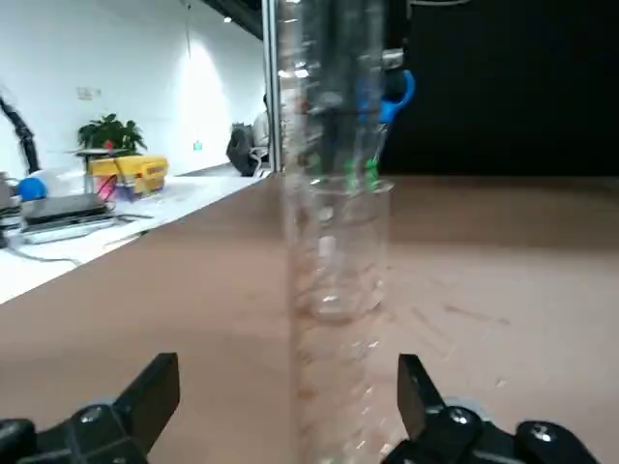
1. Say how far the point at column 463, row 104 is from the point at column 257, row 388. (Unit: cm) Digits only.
115.2
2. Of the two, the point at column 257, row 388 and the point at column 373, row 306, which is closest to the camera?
point at column 257, row 388
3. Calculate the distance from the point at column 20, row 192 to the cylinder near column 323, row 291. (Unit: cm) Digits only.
83.2
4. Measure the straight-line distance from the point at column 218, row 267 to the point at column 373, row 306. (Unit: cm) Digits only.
22.2
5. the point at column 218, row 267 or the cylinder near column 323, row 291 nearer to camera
cylinder near column 323, row 291
